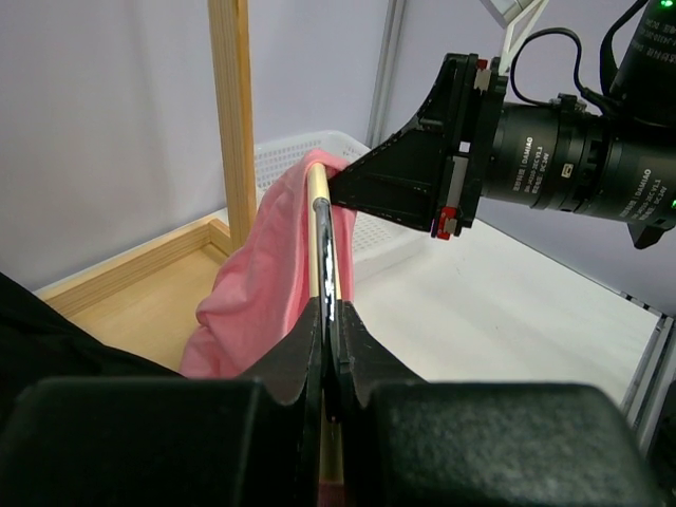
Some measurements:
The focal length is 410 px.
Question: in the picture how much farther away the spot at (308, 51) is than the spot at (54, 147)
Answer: approx. 0.230 m

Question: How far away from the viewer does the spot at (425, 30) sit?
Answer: approx. 0.841 m

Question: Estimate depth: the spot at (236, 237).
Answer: approx. 0.604 m

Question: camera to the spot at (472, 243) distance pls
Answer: approx. 0.797 m

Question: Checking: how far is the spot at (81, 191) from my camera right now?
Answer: approx. 0.580 m

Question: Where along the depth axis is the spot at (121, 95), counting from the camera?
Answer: approx. 0.552 m

